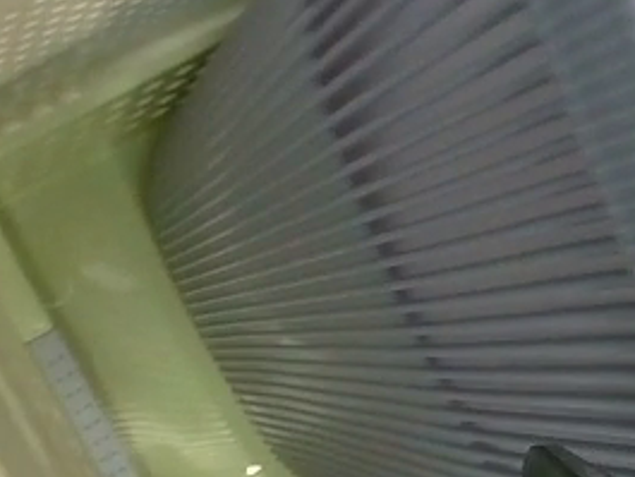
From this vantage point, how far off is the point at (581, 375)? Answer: Depth: 179 mm.
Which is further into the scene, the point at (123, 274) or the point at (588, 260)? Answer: The point at (123, 274) is further.
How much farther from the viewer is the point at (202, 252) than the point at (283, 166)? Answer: The gap is 105 mm.
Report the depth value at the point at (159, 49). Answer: 353 mm from the camera.
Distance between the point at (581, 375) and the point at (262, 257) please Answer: roughly 145 mm
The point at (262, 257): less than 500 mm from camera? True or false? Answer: True
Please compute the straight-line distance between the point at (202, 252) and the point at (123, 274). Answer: The distance is about 87 mm.
